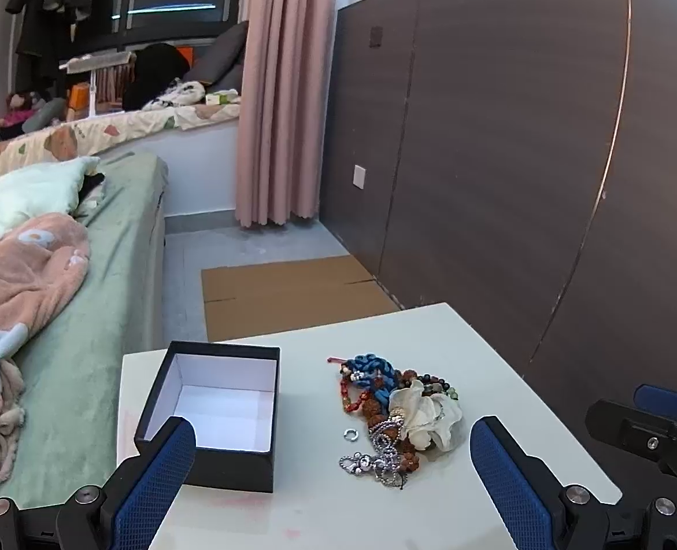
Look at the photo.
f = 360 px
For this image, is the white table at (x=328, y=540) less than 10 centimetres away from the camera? No.
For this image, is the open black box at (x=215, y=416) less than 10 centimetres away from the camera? No.
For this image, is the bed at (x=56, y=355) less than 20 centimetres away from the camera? No.
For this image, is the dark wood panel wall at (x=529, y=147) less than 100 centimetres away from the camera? Yes.
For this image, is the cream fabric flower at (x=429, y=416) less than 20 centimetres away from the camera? No.
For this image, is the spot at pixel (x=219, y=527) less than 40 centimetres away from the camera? Yes.
